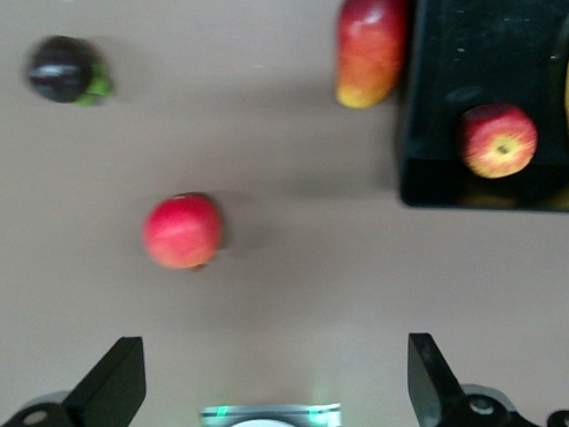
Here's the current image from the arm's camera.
### Robot, is the pomegranate under 20 centimeters from your finger tips?
[a] Yes
[b] No
[b] No

